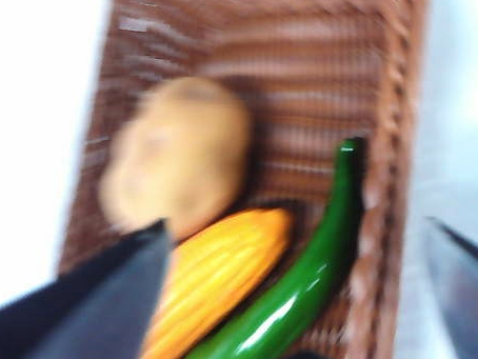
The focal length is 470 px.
Q1. sideways + vertical offset from gripper axis to the basket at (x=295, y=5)
Measure in inches. Roughly is fine.
A1. left 0 and up 2

Q2. Please say if the potato is on the left or right of the tool.
A2. left

Q3. Follow the gripper's pointing line: does it get within 1 in of the corn?
A3. No

